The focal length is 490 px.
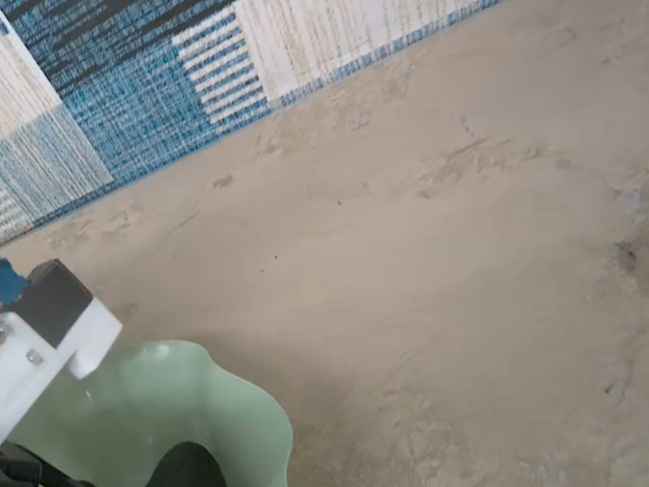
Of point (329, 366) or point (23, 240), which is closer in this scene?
point (329, 366)

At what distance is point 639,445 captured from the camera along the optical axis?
0.278m

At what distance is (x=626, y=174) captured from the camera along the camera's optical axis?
15.07 inches

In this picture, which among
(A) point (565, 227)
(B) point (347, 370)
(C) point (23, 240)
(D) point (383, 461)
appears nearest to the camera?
(D) point (383, 461)

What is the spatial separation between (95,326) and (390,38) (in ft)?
1.550

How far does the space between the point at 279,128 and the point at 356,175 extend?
119mm

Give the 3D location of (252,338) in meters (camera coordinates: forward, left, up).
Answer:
(0.367, 0.055, -0.067)

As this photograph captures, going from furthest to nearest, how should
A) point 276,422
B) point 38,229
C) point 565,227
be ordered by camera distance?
point 38,229, point 565,227, point 276,422

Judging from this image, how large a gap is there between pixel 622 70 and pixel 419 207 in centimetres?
17.0

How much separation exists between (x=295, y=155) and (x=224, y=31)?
153 millimetres

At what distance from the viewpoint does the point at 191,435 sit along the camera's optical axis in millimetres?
297

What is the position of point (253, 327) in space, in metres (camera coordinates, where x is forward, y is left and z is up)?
(0.373, 0.055, -0.061)

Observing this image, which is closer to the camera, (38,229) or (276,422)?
(276,422)

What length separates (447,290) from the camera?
1.169 ft

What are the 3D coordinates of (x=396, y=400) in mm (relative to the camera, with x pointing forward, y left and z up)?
(313, -39, -88)

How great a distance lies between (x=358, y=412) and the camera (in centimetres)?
31.3

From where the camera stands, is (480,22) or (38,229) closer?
(480,22)

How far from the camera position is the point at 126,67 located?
1.675ft

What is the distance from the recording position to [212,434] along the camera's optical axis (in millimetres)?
286

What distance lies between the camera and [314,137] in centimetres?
50.1

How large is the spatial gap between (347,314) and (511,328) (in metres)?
0.096

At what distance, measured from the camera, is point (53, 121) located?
52.0cm

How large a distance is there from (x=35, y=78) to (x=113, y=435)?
388 millimetres
